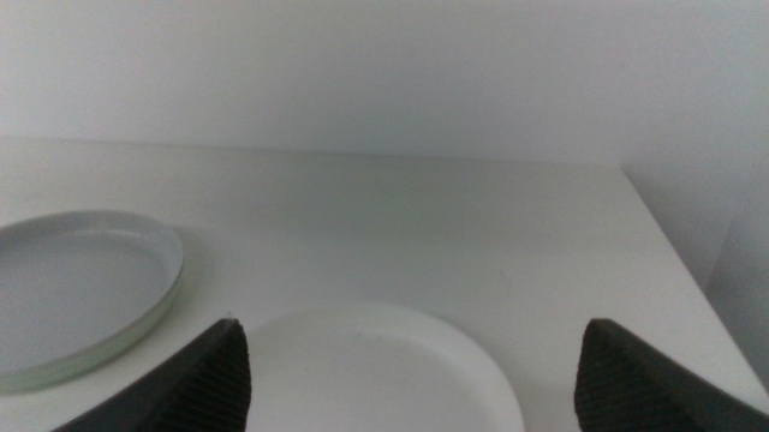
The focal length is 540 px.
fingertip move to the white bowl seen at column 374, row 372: left 1.2 centimeters, down 13.3 centimeters and forward 18.2 centimeters
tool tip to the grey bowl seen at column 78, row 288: 36.4 centimeters
